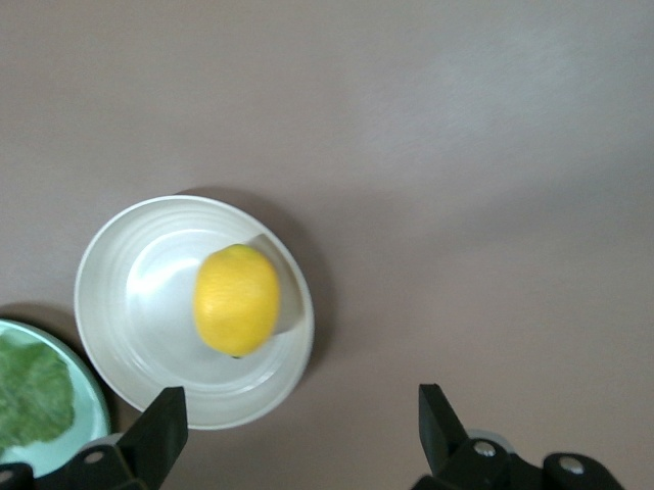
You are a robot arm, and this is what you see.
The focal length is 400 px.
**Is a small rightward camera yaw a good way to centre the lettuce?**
no

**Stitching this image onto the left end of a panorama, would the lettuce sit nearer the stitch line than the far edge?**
no

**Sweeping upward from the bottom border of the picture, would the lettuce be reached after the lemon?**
no

